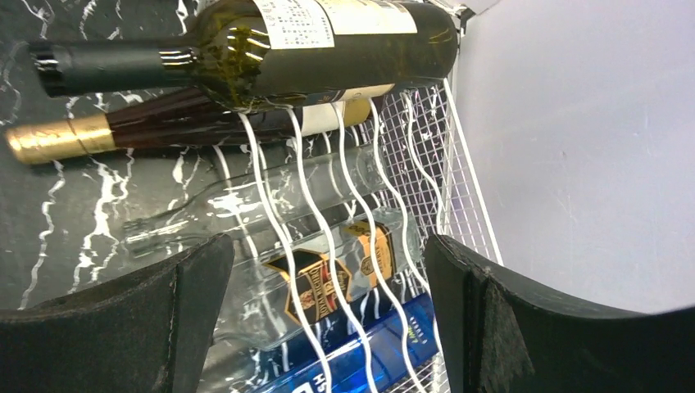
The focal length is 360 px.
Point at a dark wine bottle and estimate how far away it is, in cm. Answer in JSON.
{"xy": [271, 53], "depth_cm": 21.7}
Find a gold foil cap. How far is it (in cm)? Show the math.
Position in the image: (61, 139)
Edge pixels: (57, 121), (63, 158)
Span in the image = √((63 − 57)² + (158 − 121)²) = 37 px
Real span ≈ 2.8 cm
Distance = focal length × real span ÷ span in the image = 360 × 2.8 ÷ 37 = 27.2 cm
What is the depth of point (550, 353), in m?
0.06
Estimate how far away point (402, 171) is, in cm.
48.0
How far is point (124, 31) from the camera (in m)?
0.34
